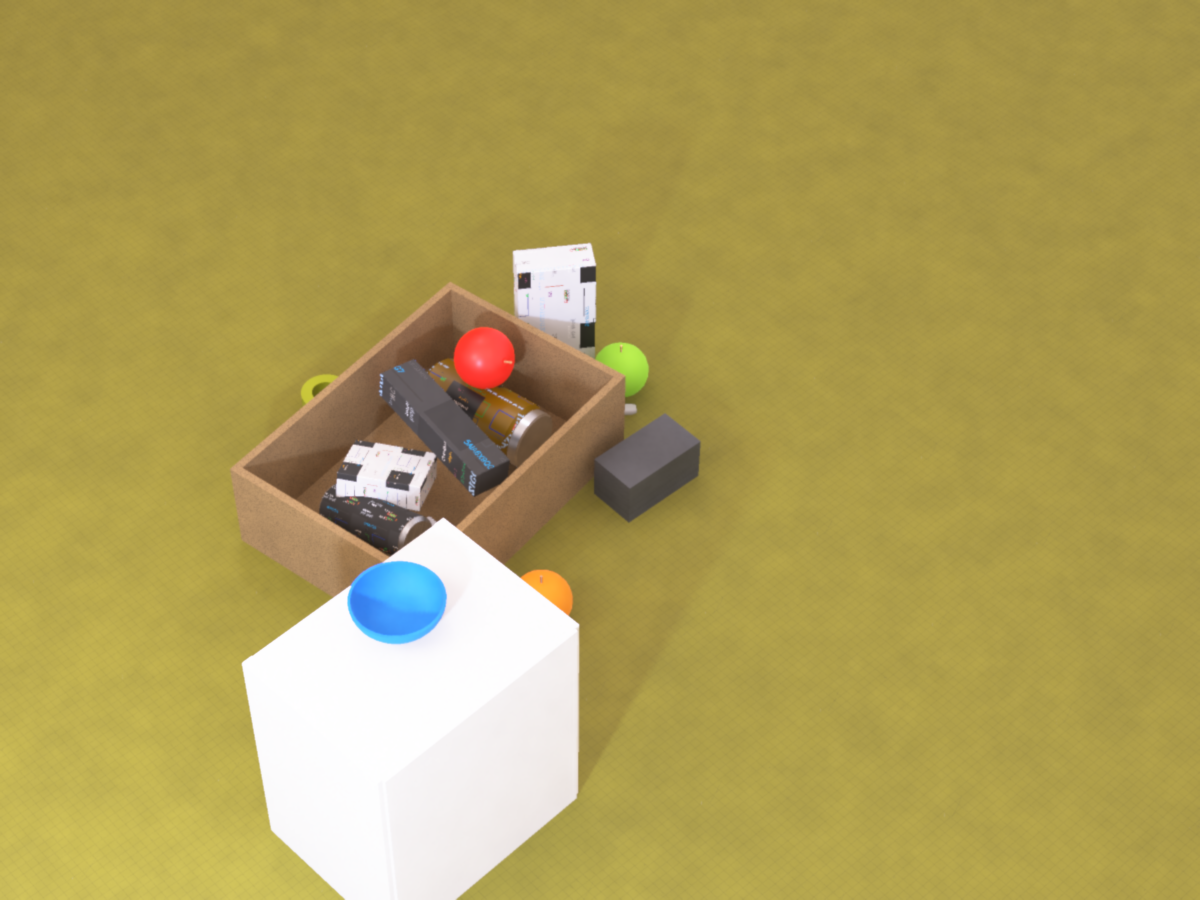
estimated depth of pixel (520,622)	2.09 m
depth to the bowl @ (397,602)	2.10 m
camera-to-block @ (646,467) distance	2.53 m
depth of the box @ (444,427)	2.47 m
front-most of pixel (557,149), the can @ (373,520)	The can @ (373,520)
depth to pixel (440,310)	2.64 m
